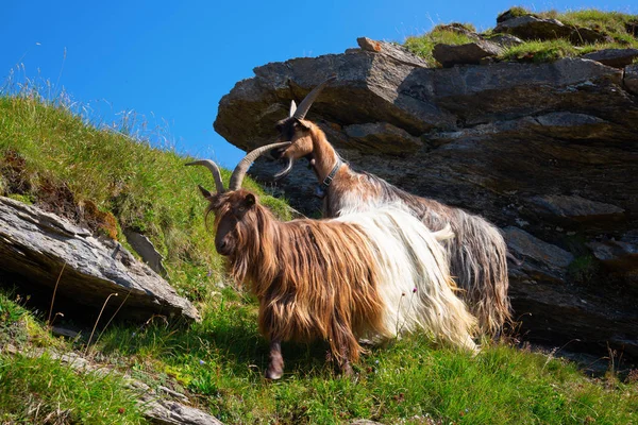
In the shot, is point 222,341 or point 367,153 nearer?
point 222,341

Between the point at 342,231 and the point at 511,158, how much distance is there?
4.15 m

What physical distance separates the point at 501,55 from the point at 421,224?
12.6 ft

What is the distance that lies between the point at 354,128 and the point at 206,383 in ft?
18.6

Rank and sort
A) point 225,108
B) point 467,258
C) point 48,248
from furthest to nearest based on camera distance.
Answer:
point 225,108 > point 467,258 > point 48,248

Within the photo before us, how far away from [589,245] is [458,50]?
10.9 ft

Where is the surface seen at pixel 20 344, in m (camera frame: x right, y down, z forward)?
(-2.00, 0.89, 4.36)

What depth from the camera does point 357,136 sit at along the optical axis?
31.5ft

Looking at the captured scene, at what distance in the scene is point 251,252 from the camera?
17.4ft

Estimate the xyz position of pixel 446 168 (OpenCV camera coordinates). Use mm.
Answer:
(1850, -642, 9461)

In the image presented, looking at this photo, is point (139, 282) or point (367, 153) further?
point (367, 153)

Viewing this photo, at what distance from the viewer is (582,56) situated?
8.88 metres

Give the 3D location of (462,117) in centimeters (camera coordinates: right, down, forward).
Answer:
(206, -137, 936)

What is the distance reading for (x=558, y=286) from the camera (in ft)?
27.5

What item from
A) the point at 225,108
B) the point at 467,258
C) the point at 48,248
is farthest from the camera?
the point at 225,108

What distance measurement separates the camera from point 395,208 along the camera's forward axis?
6.98 m

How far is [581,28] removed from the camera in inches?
405

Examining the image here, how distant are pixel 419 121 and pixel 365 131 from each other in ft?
2.64

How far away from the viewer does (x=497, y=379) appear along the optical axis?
557 cm

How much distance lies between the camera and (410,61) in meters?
9.69

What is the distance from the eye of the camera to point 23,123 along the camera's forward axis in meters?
6.14

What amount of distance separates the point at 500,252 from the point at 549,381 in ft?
6.52
